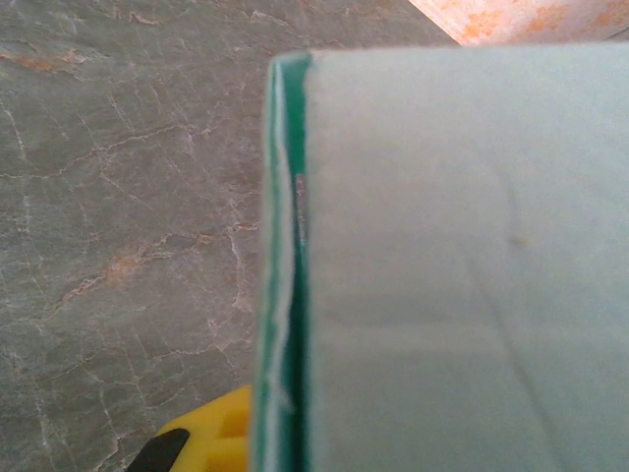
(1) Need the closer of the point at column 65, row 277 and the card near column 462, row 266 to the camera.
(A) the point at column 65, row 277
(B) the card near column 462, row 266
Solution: (B) the card near column 462, row 266
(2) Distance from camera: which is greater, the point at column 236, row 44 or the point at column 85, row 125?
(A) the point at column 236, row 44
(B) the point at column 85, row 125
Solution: (A) the point at column 236, row 44
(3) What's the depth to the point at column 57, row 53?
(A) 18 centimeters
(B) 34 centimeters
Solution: (A) 18 centimeters
